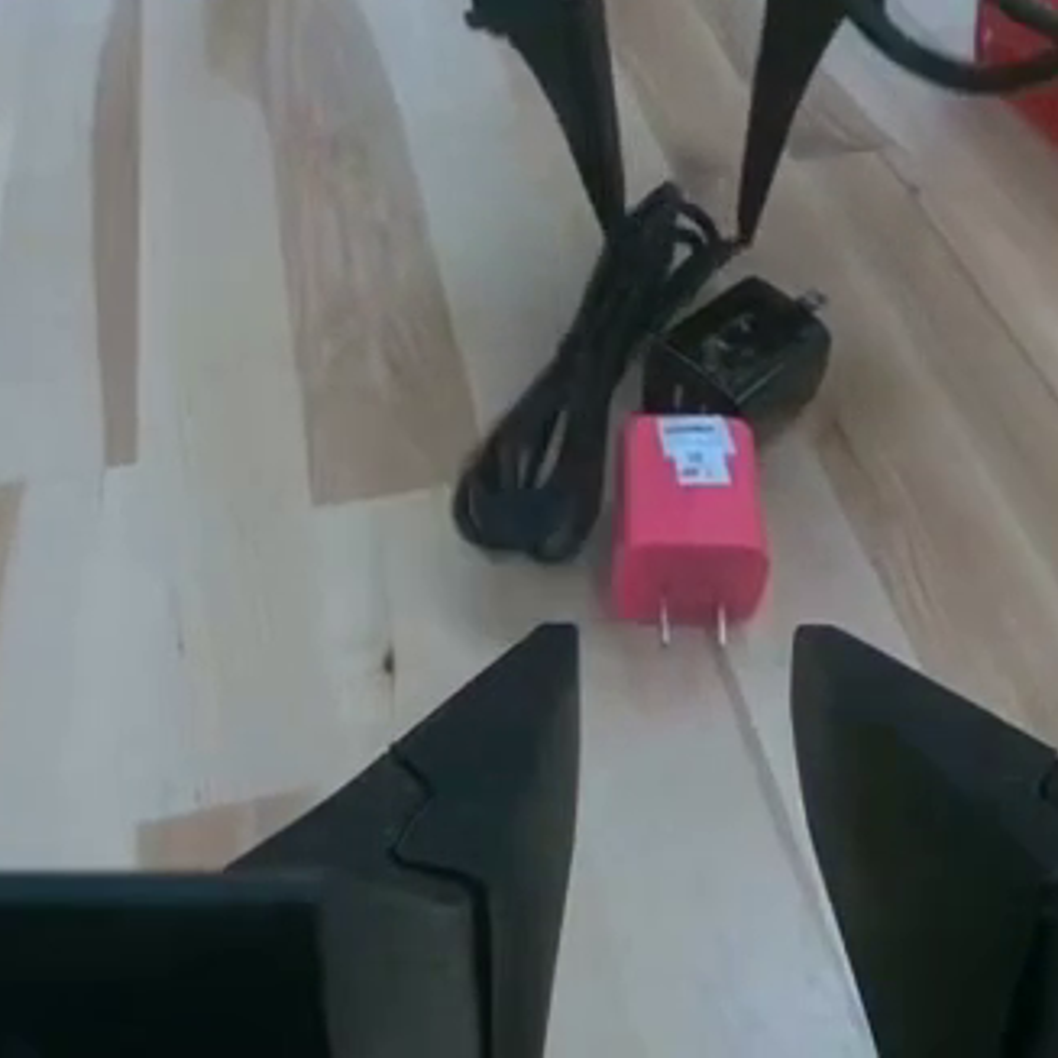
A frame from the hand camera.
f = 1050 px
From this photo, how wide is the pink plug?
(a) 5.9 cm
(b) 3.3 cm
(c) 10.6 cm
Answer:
b
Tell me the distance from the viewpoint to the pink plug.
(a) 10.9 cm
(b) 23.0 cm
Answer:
b
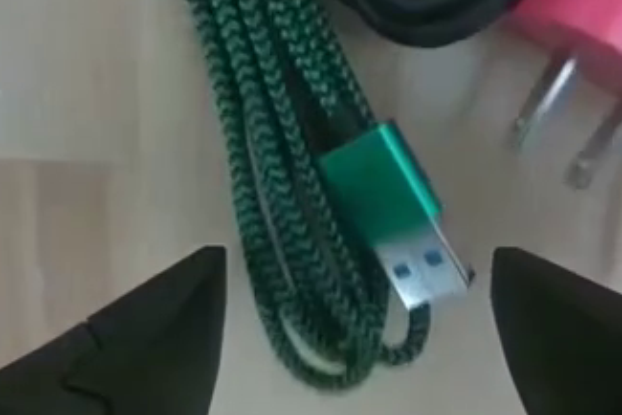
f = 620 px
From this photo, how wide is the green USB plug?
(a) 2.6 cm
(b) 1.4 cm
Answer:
b
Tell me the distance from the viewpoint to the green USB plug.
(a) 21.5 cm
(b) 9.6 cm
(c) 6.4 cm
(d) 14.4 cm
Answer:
b
